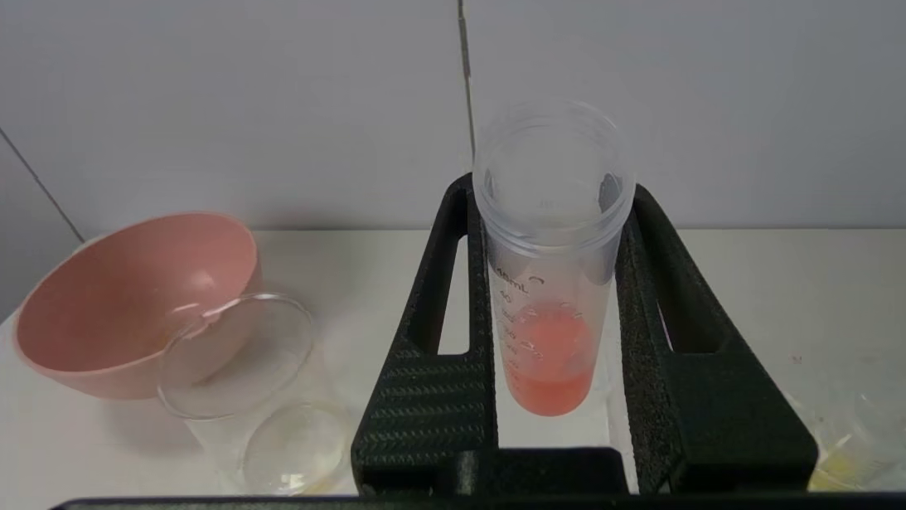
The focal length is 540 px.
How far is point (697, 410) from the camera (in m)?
0.068
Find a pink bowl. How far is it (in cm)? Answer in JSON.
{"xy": [168, 268], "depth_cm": 42.7}
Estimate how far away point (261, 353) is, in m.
0.351
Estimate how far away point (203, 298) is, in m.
0.430
